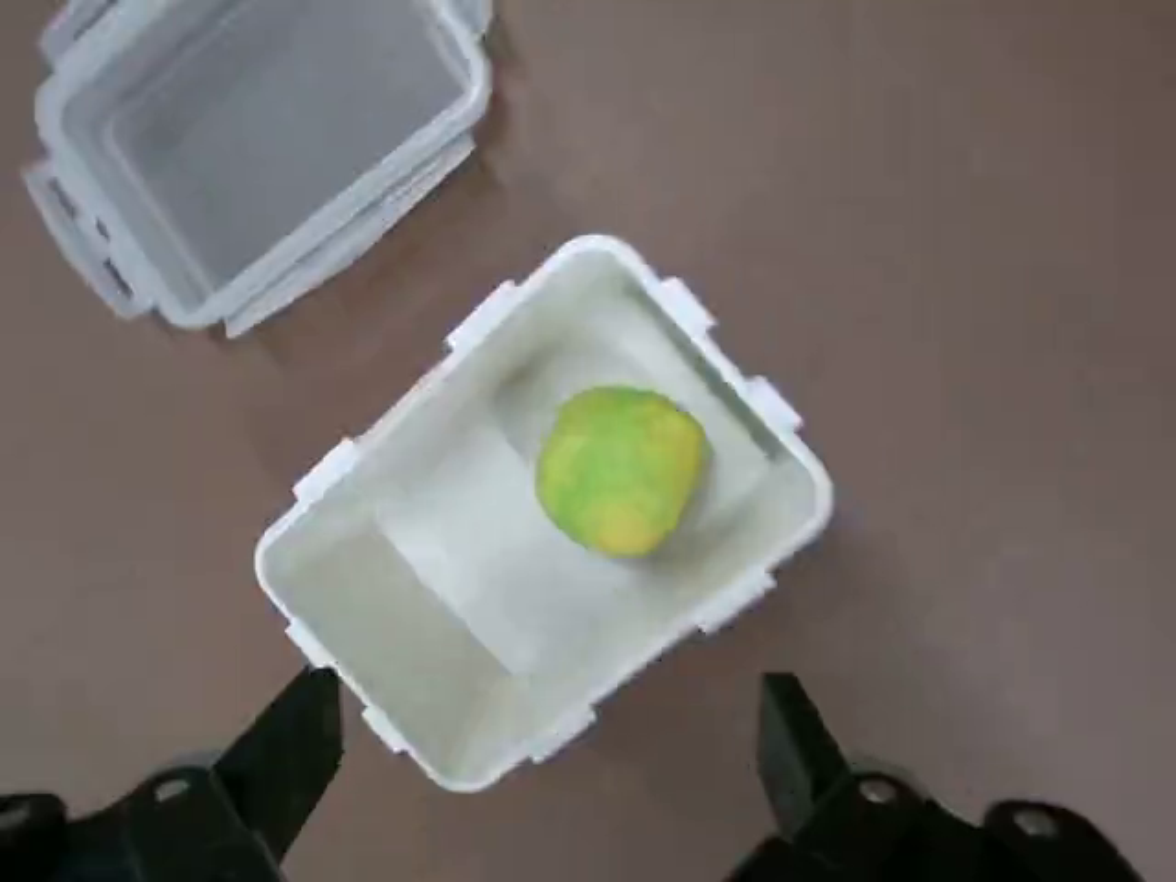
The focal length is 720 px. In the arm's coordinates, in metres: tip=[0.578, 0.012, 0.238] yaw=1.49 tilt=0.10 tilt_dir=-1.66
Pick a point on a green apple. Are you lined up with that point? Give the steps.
Green apple: at (621, 469)
Going straight down, the gripper lands at: (619, 510)
Error right in the picture ≈ 0.001 m
Error up in the picture ≈ 0.020 m
Picture right, in the arm's axes = (cos(yaw), sin(yaw)) = (cos(1.49), sin(1.49)) = (0.081, 0.997)
Picture up, in the arm's axes = (-sin(yaw), cos(yaw)) = (-0.997, 0.081)
Move = error right * picture right + error up * picture up = 0.001 * (0.081, 0.997) + 0.020 * (-0.997, 0.081) = (-0.020, 0.003) m
Goal = tip + move = (0.578, 0.012) + (-0.020, 0.003) = (0.558, 0.015) m
Length of the move = sqrt((-0.020)^2 + 0.003^2) = 0.02022 m
Lined up (within 0.02 m)? 0.02022 >= 0.02, so no
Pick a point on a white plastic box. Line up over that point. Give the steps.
White plastic box: at (436, 381)
Going straight down, the gripper lands at: (619, 510)
Error right in the picture ≈ -0.071 m
Error up in the picture ≈ 0.062 m
Picture right, in the arm's axes = (cos(yaw), sin(yaw)) = (cos(1.49), sin(1.49)) = (0.081, 0.997)
Picture up, in the arm's axes = (-sin(yaw), cos(yaw)) = (-0.997, 0.081)
Move = error right * picture right + error up * picture up = -0.071 * (0.081, 0.997) + 0.062 * (-0.997, 0.081) = (-0.068, -0.066) m
Goal = tip + move = (0.578, 0.012) + (-0.068, -0.066) = (0.510, -0.054) m
Length of the move = sqrt((-0.068)^2 + (-0.066)^2) = 0.095 m
Lined up before moving (within 0.02 m)? 0.095 >= 0.02, so no
